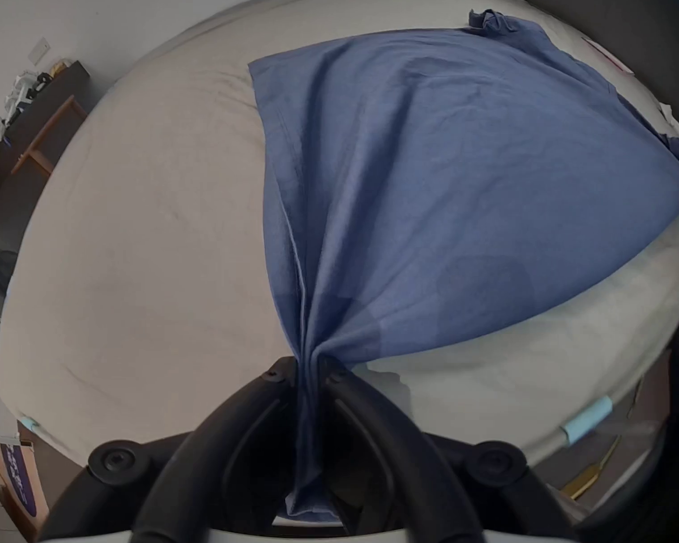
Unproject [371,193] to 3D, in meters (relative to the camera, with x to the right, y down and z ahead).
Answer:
(0.022, -0.053, 0.168)

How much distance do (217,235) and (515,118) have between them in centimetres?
29.7

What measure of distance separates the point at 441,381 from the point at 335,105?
0.25 metres

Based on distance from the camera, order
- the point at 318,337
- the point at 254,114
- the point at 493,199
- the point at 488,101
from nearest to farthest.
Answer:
the point at 318,337
the point at 493,199
the point at 488,101
the point at 254,114

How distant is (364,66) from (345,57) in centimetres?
3.9

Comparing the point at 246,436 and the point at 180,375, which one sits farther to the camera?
the point at 180,375

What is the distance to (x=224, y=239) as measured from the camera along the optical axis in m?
0.18

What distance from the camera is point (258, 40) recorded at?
0.37m

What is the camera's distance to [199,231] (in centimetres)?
19.2

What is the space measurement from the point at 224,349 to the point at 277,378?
0.280ft

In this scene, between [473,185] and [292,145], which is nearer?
[473,185]

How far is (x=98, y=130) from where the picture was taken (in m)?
0.37

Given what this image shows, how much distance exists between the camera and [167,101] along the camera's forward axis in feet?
1.04

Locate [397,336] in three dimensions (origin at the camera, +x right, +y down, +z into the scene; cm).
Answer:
(3.2, 3.6, 13.5)

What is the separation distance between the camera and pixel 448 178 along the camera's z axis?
16.7 cm

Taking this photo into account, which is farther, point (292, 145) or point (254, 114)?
point (254, 114)

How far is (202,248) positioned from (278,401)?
6.07 inches

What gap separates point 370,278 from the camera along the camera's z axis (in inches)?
5.88

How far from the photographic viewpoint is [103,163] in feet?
0.93

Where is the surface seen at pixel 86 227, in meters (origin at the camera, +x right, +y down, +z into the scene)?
(-0.345, -0.052, 0.227)

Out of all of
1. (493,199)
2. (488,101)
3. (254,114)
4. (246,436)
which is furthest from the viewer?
(254,114)

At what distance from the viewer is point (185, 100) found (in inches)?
11.77

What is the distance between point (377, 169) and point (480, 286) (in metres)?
0.11
